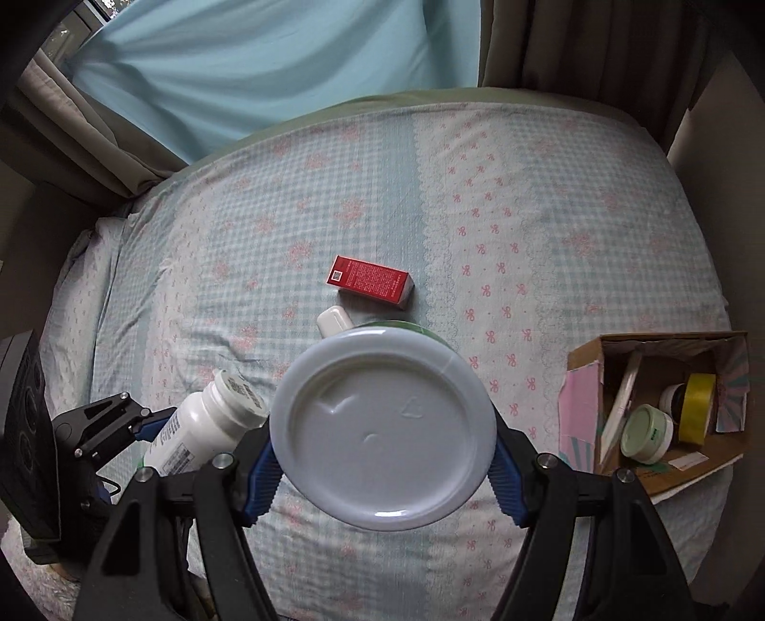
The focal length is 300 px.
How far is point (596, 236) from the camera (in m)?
0.338
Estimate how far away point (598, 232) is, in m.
0.338
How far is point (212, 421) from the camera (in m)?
0.129
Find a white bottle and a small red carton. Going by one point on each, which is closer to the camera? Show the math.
White bottle: pixel (211, 421), depth ≈ 12.9 cm
Small red carton: pixel (367, 279), depth ≈ 36.7 cm
Comparison: 12.9 < 36.7
Closer: white bottle
